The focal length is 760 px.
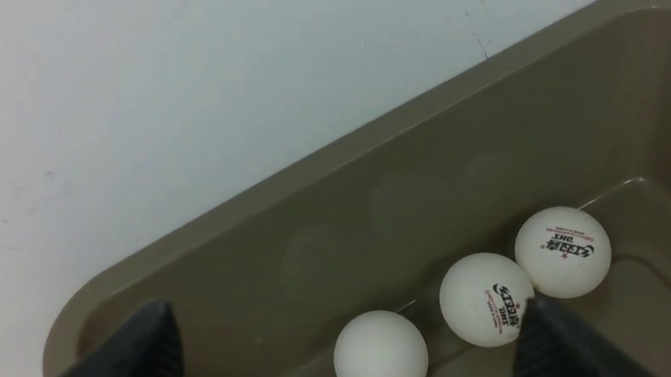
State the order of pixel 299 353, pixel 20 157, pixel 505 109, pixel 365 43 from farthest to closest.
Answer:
pixel 299 353, pixel 505 109, pixel 365 43, pixel 20 157

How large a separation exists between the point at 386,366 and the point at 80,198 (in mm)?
133

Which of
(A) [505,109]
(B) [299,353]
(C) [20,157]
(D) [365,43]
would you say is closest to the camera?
(C) [20,157]

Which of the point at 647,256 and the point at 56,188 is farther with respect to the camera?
the point at 647,256

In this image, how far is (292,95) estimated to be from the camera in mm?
281

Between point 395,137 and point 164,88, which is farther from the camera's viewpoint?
point 395,137

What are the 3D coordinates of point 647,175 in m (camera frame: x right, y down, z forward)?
(0.144, -0.006, 0.353)

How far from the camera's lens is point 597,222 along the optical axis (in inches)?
12.69

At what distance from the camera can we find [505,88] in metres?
0.305

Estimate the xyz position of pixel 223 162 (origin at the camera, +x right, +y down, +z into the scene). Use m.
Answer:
(-0.043, -0.010, 0.288)

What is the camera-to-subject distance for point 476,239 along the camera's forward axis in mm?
342

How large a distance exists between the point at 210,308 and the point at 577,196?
175mm

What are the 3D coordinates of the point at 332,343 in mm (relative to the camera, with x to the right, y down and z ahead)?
(-1, 69, 341)

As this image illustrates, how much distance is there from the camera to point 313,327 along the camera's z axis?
330 mm

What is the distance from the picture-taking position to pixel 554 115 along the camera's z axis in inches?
12.67

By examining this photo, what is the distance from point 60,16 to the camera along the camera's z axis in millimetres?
222

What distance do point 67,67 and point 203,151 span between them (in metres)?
0.062

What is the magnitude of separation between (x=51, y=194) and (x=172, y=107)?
51 millimetres

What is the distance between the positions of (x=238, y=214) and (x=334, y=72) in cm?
6.5

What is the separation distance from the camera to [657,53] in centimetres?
31.4

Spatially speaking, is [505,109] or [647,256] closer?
[505,109]

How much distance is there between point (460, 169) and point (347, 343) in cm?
8.6

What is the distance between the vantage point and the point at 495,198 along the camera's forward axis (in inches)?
13.13
